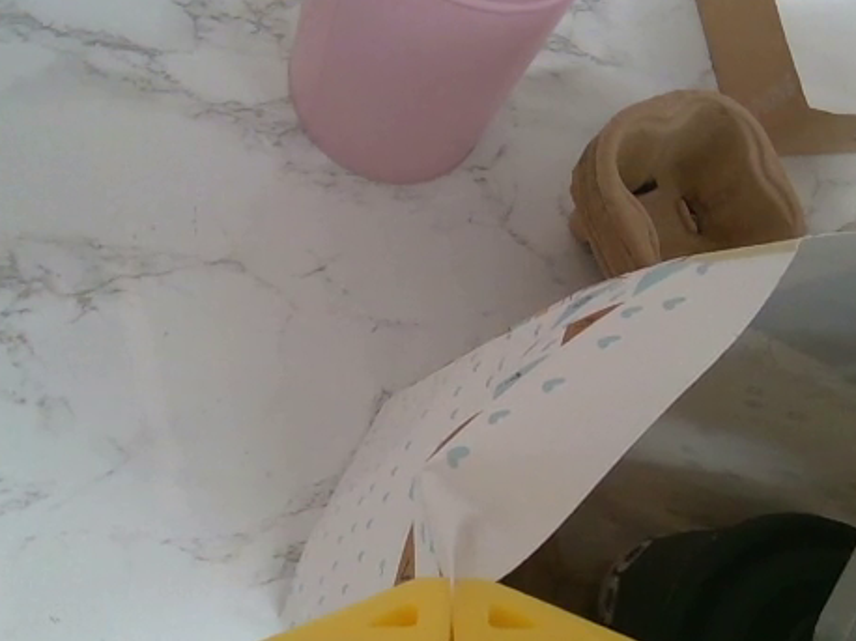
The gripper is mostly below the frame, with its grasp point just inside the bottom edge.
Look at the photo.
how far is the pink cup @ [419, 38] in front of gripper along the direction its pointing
0.229m
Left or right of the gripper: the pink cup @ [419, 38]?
left
